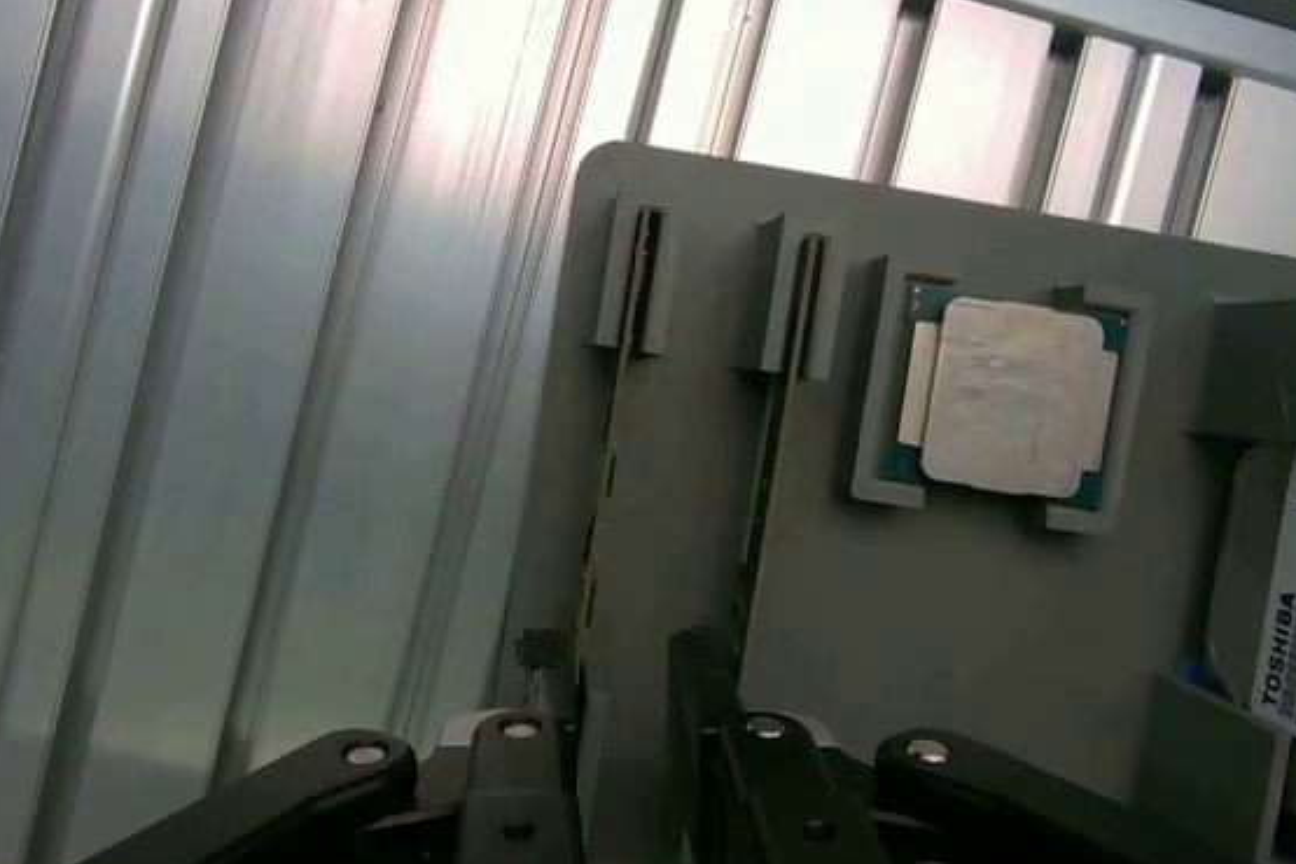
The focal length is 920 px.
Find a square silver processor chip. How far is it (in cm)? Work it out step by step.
Position in the image: (1009, 393)
Opposite edges: (1004, 494), (1035, 307)
Span in pixels = sqrt((1035 - 1004)^2 + (494 - 307)^2) = 190 px
True span: about 4.3 cm
Distance from the camera = focal length * true span / span in pixels = 920 * 4.3 / 190 = 20.8 cm
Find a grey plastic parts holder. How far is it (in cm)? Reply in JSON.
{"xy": [953, 624], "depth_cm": 22.4}
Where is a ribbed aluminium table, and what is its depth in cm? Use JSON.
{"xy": [185, 388], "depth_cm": 22.4}
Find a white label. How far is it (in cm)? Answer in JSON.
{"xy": [1287, 624], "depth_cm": 19.7}
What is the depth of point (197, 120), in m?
0.223
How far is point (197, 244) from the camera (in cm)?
22.4
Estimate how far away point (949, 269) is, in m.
0.222
